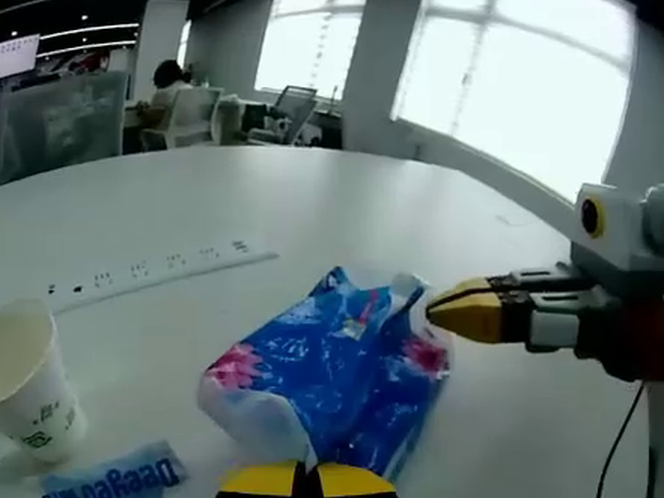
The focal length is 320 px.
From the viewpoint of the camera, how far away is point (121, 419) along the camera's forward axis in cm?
16.7

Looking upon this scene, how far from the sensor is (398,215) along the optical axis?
564 mm

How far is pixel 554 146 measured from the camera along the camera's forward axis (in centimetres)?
155.9

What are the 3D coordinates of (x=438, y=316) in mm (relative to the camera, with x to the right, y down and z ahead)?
(68, 41, 193)

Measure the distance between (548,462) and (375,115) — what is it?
106.05 inches

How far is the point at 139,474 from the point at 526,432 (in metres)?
0.314

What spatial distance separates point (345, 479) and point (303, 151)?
34.37 inches

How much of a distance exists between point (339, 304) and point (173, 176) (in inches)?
21.98

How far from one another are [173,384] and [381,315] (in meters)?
0.168

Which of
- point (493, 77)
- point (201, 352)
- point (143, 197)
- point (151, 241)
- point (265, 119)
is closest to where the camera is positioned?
point (201, 352)

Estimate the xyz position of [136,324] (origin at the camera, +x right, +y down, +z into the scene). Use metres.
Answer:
(-0.179, 0.061, 0.246)

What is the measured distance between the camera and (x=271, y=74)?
11.068 feet

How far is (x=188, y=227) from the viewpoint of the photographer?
0.407 m

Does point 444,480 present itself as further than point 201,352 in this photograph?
No

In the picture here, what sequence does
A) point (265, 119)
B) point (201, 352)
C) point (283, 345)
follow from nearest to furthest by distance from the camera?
point (283, 345) < point (201, 352) < point (265, 119)

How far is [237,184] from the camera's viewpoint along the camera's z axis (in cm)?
57.1

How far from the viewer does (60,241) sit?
33.6cm

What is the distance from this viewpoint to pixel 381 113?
8.129 ft

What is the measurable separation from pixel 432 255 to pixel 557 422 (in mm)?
292

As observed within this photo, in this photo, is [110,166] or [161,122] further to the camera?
[161,122]

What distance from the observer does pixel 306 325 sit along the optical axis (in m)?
0.144

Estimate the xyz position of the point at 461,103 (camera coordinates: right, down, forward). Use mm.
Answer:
(925, -1101, 2021)

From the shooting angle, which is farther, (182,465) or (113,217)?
(113,217)
